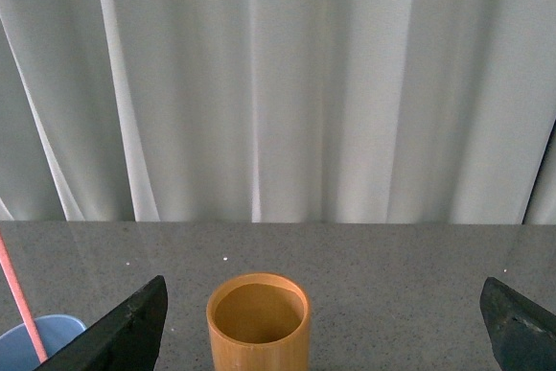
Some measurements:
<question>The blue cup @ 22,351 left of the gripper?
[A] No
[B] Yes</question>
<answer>B</answer>
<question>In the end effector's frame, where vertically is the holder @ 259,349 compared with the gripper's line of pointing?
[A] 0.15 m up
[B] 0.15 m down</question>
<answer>B</answer>
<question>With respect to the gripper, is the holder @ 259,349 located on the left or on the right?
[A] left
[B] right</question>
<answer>A</answer>
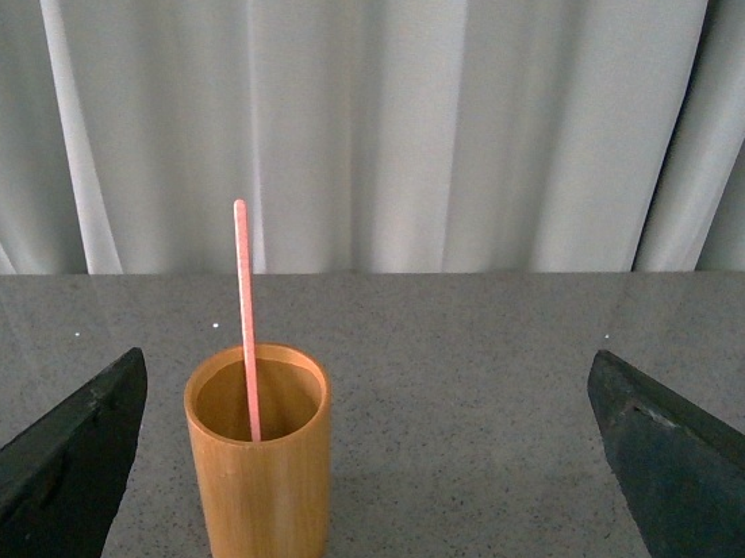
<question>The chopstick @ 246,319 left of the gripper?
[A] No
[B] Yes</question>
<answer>B</answer>
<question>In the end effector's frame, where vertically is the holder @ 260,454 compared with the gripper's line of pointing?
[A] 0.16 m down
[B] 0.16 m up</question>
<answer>A</answer>
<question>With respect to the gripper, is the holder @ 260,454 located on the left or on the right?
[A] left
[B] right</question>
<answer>A</answer>
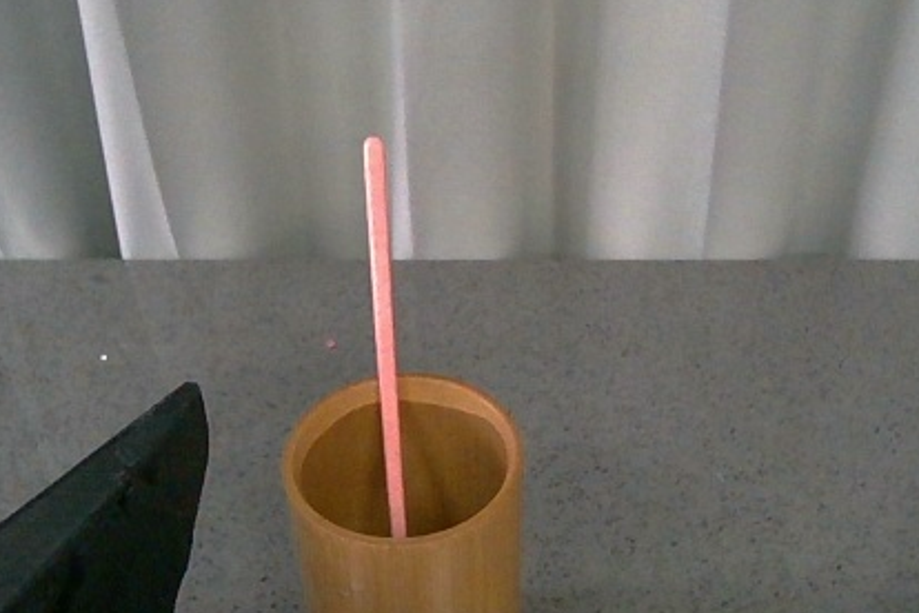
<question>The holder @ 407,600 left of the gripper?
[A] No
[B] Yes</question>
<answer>B</answer>
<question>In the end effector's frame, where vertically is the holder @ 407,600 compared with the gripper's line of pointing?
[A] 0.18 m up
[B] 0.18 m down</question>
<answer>B</answer>
